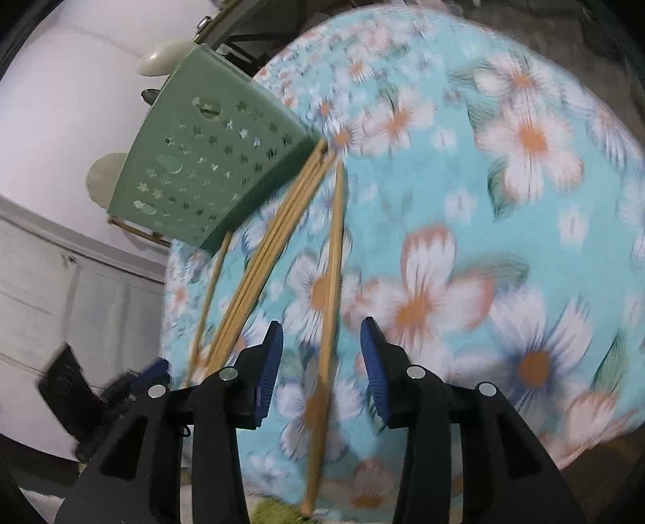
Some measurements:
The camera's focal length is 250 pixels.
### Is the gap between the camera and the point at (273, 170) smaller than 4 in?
no

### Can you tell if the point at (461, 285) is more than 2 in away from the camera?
yes

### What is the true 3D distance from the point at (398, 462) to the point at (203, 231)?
10.3 in

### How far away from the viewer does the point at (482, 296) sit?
3.5 in

